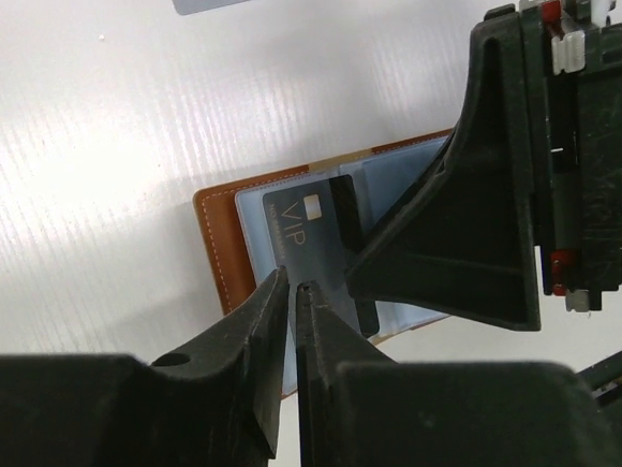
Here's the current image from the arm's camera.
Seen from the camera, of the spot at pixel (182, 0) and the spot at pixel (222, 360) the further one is the spot at pixel (182, 0).
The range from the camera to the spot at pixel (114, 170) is 19 cm.
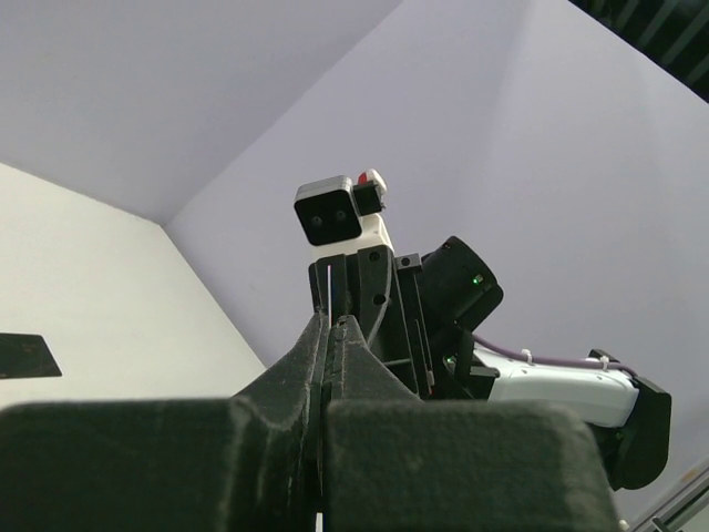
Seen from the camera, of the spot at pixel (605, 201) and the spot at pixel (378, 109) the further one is the spot at pixel (378, 109).
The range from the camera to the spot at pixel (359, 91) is 93 cm.
